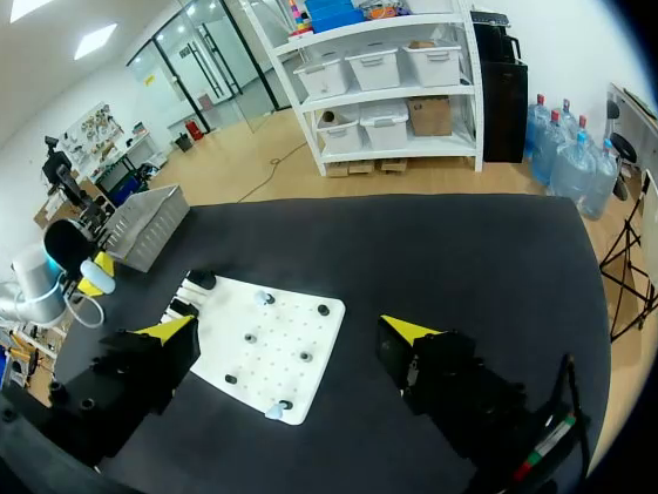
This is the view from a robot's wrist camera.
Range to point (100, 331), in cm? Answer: 37.8 cm
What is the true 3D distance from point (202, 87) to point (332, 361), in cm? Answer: 452.7 cm
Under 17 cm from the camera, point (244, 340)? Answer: No
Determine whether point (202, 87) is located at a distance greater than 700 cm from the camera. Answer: No
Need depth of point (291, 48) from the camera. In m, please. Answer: 1.071 m
